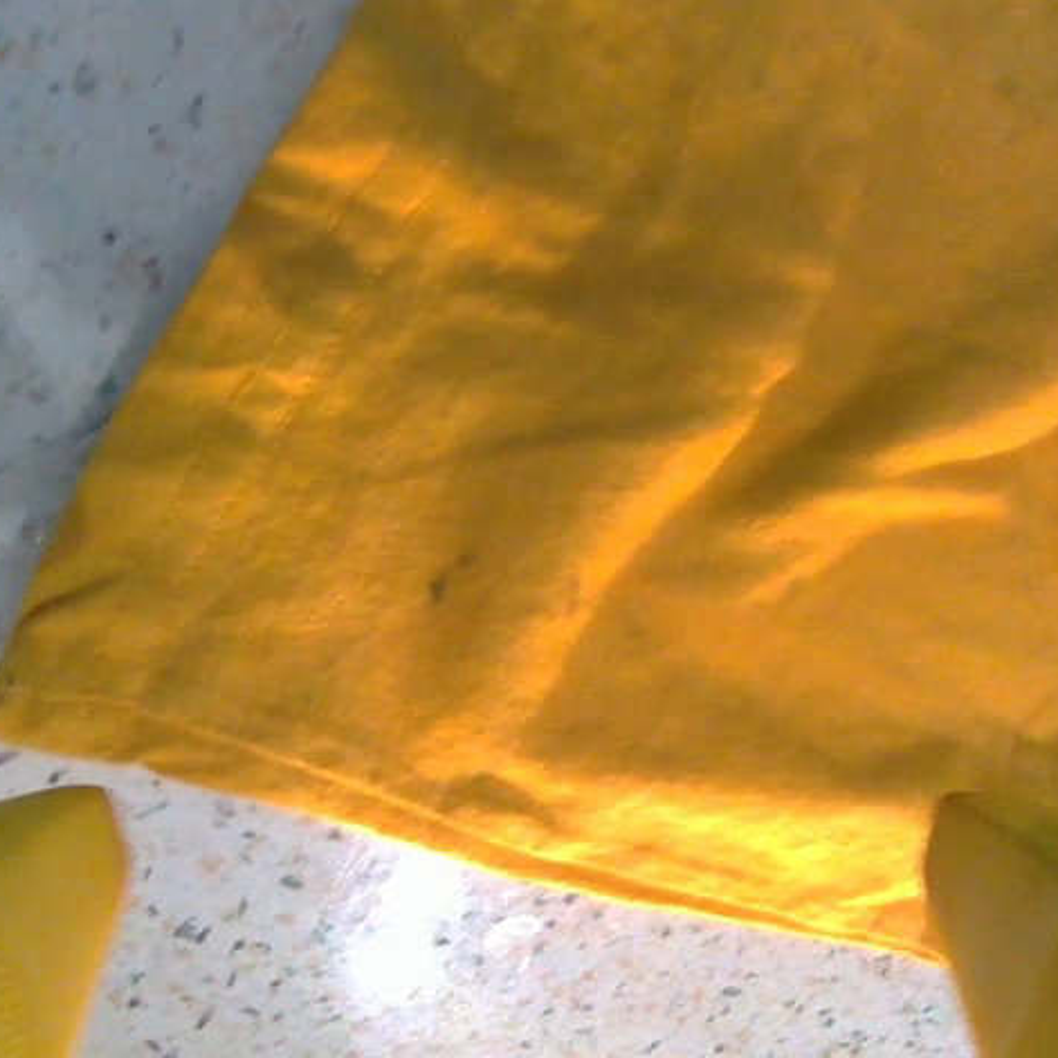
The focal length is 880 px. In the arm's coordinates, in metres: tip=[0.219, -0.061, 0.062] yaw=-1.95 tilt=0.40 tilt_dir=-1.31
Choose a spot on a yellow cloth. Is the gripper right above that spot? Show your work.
Yellow cloth: pixel (666, 457)
Where the gripper would land: (420, 660)
Offset right in the image ≈ 0.043 m
Offset up in the image ≈ 0.031 m
Image right, in the arm's axes = (cos(yaw), sin(yaw)) = (cos(-1.95), sin(-1.95)) = (-0.370, -0.929)
Image up, in the arm's axes = (-sin(yaw), cos(yaw)) = (0.929, -0.370)
Move = offset right × image right + offset up × image up = 0.043 × (-0.370, -0.929) + 0.031 × (0.929, -0.370) = (0.013, -0.051) m
Goal = tip + move = (0.219, -0.061) + (0.013, -0.051) = (0.232, -0.112) m
Distance to move = √(0.013² + (-0.051)²) = 0.053 m
Lined up (within 0.02 m)? 0.053 ≥ 0.02, so no
